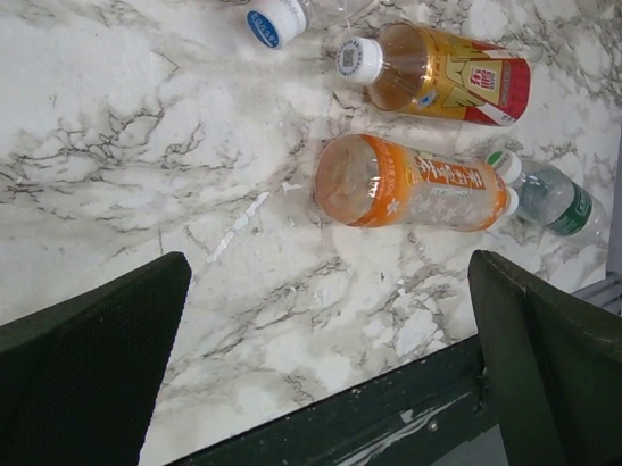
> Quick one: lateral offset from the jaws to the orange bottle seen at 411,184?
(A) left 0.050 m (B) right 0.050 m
B
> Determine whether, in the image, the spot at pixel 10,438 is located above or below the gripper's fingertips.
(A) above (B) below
B
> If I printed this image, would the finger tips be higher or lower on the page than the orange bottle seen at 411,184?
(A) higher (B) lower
B
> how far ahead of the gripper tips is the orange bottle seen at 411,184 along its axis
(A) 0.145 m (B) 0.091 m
A
